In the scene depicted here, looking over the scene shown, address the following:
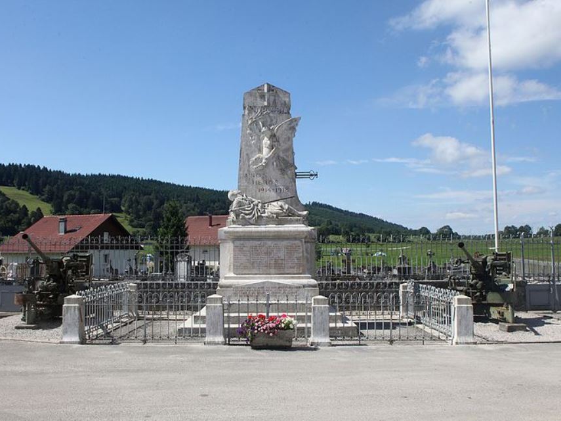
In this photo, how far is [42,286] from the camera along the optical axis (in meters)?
14.4

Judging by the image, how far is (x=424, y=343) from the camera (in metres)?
11.3

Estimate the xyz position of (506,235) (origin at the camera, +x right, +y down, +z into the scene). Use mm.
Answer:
(8239, 906, 19827)

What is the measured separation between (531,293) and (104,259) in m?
24.5

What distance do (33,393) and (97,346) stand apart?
372cm

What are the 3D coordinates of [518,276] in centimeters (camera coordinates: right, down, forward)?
(933, 260, 2141)

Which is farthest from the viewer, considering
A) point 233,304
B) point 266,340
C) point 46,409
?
point 233,304

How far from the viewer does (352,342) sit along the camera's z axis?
1145 cm

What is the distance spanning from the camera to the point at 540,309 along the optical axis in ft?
62.6

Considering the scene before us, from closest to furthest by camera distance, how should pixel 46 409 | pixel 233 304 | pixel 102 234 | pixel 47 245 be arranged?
pixel 46 409 → pixel 233 304 → pixel 47 245 → pixel 102 234

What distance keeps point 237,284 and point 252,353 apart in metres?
4.09

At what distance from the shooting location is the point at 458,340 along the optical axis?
36.9 feet

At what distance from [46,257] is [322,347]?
8160 mm

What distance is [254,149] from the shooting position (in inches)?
604

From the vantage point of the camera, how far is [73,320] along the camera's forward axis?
1106 cm

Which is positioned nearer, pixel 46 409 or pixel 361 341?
pixel 46 409

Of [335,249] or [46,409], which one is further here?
[335,249]

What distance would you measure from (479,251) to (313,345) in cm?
1097

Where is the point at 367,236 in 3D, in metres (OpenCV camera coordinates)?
(2.93, 0.89, 18.31)

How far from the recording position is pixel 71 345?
10885mm

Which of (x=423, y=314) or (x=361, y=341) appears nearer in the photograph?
(x=361, y=341)

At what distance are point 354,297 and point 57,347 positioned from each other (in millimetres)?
10225

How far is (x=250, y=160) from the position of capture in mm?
15290
